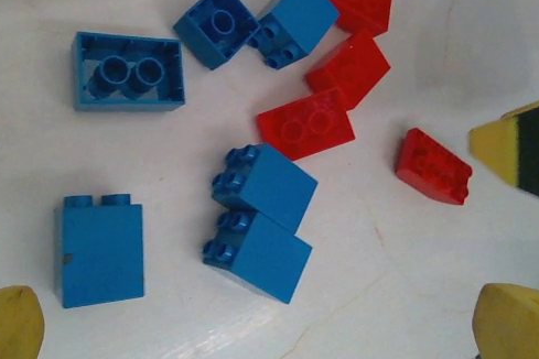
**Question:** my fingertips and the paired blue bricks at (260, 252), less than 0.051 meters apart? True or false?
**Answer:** false

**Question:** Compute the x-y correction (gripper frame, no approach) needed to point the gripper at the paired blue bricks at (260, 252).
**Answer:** right by 0.003 meters, down by 0.064 meters

